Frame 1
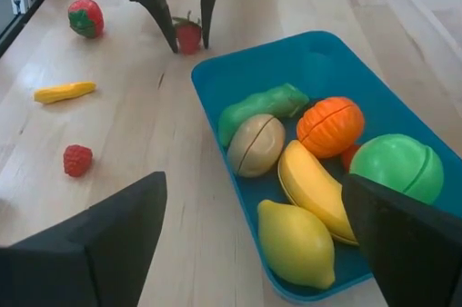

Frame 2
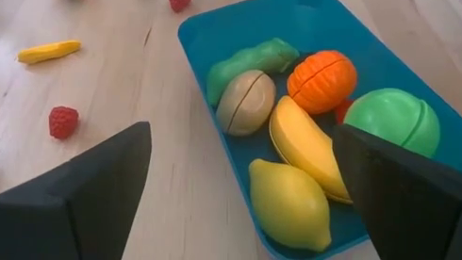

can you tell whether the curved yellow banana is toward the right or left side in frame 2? Right.
